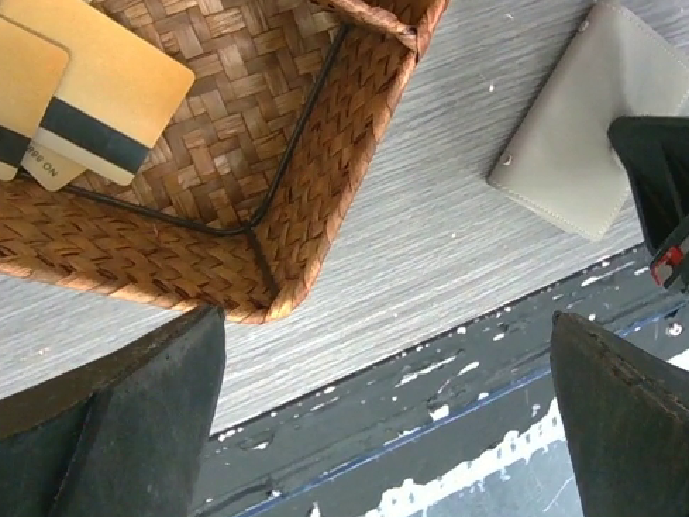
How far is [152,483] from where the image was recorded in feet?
0.356

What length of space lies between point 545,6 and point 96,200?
219 millimetres

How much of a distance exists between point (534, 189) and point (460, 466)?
0.193 metres

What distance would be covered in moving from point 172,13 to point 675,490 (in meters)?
0.226

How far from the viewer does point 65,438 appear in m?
0.081

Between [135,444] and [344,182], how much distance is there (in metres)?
0.122

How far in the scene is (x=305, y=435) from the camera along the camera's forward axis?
1.138ft

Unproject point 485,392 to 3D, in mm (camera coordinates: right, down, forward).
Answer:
(89, 84, 376)

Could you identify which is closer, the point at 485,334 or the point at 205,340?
the point at 205,340

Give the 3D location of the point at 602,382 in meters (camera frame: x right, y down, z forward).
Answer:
(0.047, 0.023, 0.108)

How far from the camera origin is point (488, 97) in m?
0.290

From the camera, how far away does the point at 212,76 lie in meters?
0.248

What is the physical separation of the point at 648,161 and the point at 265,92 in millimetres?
178

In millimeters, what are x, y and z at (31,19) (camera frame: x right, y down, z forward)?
(-108, -83, 217)

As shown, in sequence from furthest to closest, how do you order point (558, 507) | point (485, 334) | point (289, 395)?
point (558, 507)
point (485, 334)
point (289, 395)

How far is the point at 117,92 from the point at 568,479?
0.395 meters

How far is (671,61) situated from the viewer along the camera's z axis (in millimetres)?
289

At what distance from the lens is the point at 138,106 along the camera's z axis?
240 mm

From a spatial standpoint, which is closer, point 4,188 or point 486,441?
point 4,188

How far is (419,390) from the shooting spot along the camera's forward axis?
0.359m

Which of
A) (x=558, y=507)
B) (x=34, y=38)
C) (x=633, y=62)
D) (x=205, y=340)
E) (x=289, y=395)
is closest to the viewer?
(x=205, y=340)

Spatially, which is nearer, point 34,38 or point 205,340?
point 205,340

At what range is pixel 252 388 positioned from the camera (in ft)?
1.056
